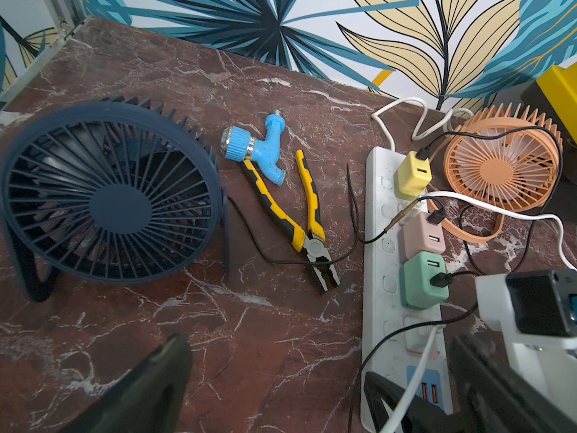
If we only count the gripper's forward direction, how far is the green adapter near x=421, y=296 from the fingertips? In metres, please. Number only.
0.119
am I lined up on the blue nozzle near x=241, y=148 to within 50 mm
no
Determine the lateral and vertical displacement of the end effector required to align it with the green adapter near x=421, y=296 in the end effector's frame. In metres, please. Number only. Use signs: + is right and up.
[0.094, -0.106]
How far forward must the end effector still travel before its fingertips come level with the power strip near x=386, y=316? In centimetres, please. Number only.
12.4
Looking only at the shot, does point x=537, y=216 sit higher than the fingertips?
yes
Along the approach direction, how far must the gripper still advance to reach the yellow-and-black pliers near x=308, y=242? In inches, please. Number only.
7.1
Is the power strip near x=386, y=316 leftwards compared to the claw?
no
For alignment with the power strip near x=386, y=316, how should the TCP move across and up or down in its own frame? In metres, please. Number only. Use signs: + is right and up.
[0.066, -0.137]
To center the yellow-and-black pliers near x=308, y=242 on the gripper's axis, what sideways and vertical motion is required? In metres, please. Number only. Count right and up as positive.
[-0.012, -0.096]
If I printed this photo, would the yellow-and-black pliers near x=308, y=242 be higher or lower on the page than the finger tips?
higher
